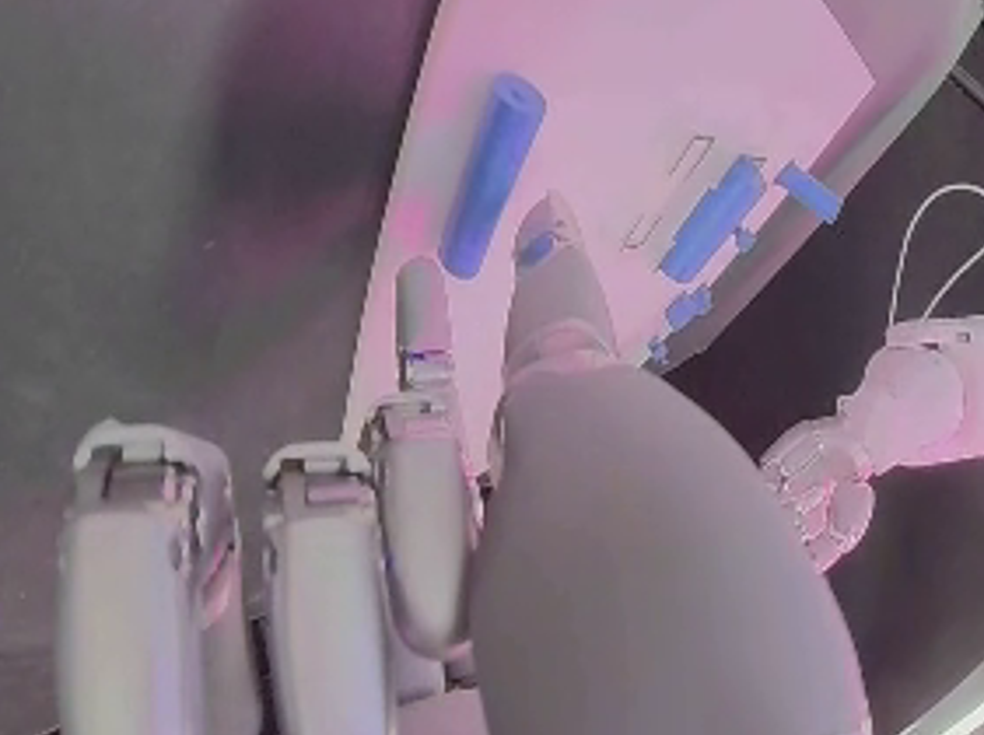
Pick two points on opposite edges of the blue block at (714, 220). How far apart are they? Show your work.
Actual size ≈ 6.4 cm
Endpoints: (672, 279), (758, 160)
Size in pixels = √((758 − 672)² + (279 − 160)²) = 147 px
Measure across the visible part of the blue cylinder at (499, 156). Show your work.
Actual size ≈ 5.0 cm
Endpoints: (461, 278), (524, 78)
Size in pixels = √((524 − 461)² + (278 − 78)²) = 210 px
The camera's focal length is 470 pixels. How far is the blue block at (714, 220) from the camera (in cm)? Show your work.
Depth = focal length × actual size / size in pixels = 470 × 6.4 / 147 = 20.5 cm
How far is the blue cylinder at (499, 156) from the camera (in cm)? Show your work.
Depth = focal length × actual size / size in pixels = 470 × 5.0 / 210 = 11.2 cm
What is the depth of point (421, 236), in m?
0.14
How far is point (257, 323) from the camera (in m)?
0.12
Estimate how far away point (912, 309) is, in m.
0.63
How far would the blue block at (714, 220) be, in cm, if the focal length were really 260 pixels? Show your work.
Depth = focal length × actual size / size in pixels = 260 × 6.4 / 147 = 11.3 cm
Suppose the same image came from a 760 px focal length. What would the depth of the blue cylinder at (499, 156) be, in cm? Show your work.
Depth = focal length × actual size / size in pixels = 760 × 5.0 / 210 = 18.1 cm
